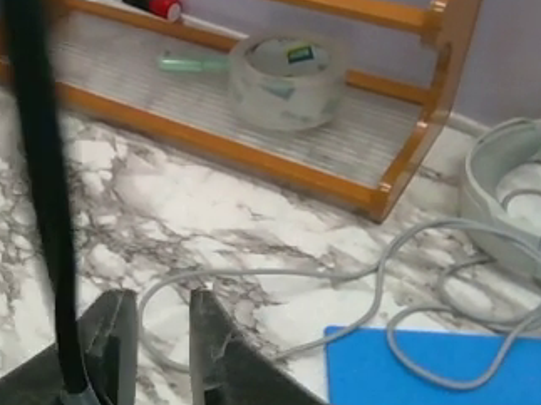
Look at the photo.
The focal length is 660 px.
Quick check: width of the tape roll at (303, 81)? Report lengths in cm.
10.5 cm
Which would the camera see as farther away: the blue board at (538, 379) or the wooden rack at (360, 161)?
the wooden rack
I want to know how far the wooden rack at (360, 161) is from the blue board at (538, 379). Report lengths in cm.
23.1 cm
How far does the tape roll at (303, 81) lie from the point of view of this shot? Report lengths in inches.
23.1 in
